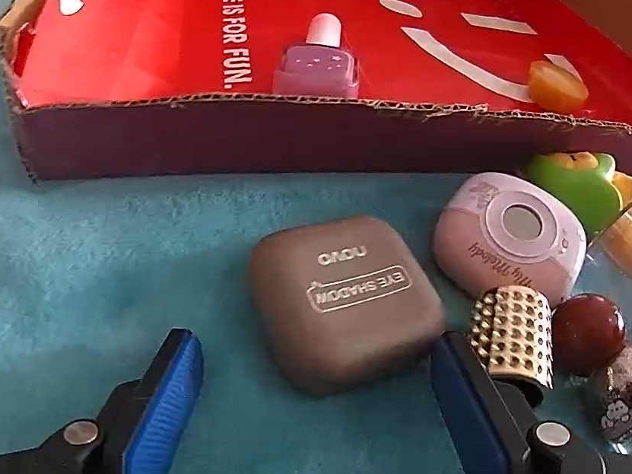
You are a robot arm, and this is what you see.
If the photo were rotated 90 degrees clockwise, which would be further right: the red ball at <590, 332> or the pink nail-polish bottle at <318, 69>?
Answer:
The pink nail-polish bottle.
Moving a pointer leftward across the image, is the pink nail-polish bottle at <318, 69> reached after the red ball at <590, 332>?
Answer:
Yes.
Exchanging the red ball at <590, 332> with the pink nail-polish bottle at <318, 69>, does the pink nail-polish bottle at <318, 69> travel toward the image's left or right side?
Answer:
Right.
